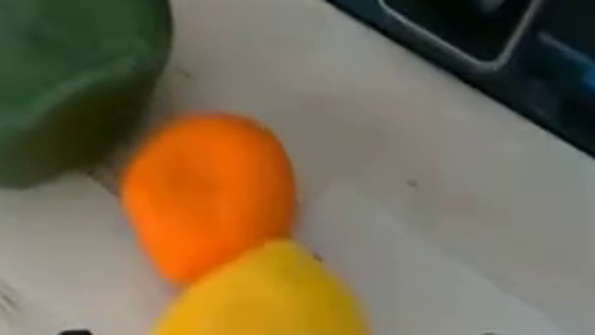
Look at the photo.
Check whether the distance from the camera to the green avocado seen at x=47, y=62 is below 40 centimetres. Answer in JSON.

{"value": true}

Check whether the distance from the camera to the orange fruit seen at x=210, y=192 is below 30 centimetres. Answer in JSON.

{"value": true}

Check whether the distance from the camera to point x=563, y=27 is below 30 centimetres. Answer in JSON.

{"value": true}

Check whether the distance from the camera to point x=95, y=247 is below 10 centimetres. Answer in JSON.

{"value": false}

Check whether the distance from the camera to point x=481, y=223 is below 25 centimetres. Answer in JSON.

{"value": true}

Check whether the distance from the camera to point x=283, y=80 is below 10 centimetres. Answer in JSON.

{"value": false}

